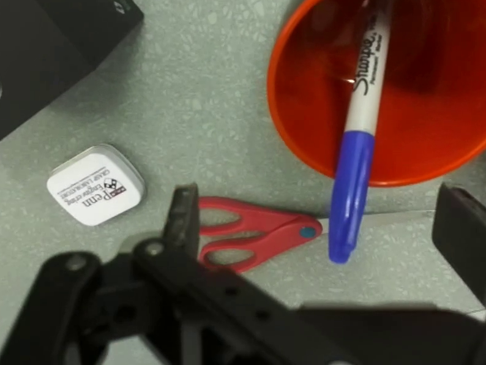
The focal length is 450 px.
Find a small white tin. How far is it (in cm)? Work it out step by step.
Location: (97, 187)
Endpoints: (77, 154), (114, 217)
Span in the image = √((114 - 77)² + (217 - 154)²) = 73 px
Actual span ≈ 5.2 cm
Depth = focal length × actual span / span in the image = 450 × 5.2 / 73 = 32.1 cm
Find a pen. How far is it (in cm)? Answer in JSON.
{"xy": [354, 188], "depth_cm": 17.0}
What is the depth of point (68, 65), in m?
0.18
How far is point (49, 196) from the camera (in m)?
0.34
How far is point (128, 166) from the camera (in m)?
0.30
